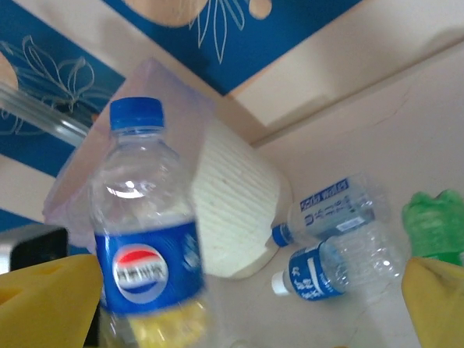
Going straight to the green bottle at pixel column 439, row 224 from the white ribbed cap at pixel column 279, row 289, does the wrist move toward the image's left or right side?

right

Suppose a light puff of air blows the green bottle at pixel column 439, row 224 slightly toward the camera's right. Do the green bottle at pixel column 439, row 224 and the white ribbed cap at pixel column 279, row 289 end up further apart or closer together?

further apart

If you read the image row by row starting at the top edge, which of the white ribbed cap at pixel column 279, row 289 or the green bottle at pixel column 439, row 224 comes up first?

the green bottle

